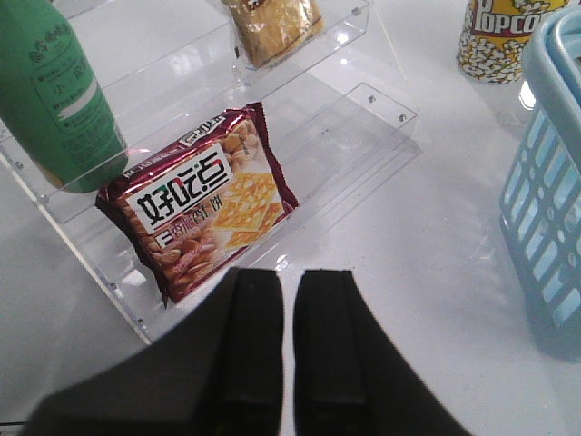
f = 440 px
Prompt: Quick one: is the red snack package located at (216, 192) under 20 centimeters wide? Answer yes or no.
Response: yes

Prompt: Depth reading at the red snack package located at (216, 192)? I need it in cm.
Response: 35.4 centimeters

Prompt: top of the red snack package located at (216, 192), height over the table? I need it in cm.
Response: 12.9 centimeters

